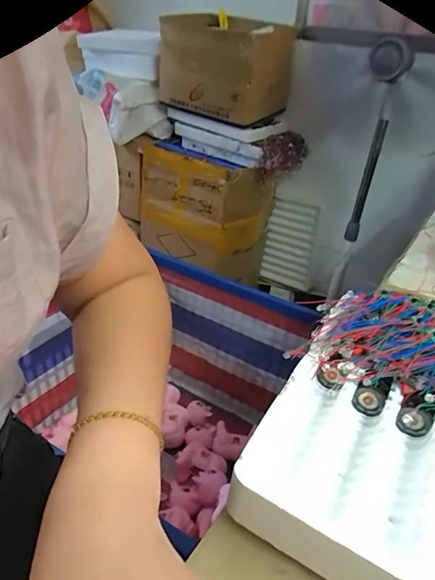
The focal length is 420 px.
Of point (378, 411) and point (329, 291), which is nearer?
point (378, 411)

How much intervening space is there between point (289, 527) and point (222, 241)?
4.131 feet

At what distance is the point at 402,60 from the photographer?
3.585 ft

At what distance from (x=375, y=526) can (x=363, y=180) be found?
1303mm

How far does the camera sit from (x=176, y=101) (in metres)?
1.443

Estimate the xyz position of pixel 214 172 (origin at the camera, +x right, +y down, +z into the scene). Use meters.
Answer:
(-0.008, -0.372, 1.343)

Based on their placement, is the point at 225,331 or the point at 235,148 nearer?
the point at 225,331

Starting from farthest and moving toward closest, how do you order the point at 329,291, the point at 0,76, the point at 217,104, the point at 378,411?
the point at 329,291
the point at 217,104
the point at 378,411
the point at 0,76

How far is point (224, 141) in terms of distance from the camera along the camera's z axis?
1455 millimetres

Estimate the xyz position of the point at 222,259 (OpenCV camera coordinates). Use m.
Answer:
(0.019, -0.105, 1.475)

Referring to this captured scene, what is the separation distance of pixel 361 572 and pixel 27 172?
10.07 inches

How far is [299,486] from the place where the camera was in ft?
0.889

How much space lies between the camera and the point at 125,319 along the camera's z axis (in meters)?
0.282

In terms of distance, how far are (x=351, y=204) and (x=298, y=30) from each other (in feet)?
2.247

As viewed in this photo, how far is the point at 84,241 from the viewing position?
268 millimetres

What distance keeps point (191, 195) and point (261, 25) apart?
1.883 feet

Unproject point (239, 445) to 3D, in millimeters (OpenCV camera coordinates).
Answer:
(56, 397, 1078)

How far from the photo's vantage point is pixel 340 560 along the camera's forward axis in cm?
21.5

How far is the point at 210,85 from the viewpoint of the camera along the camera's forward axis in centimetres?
136.2

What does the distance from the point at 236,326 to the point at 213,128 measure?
75.0 centimetres

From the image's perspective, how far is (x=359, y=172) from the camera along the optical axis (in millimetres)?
1380

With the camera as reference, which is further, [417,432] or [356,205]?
[356,205]

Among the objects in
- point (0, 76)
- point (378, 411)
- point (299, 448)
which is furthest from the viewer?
point (378, 411)
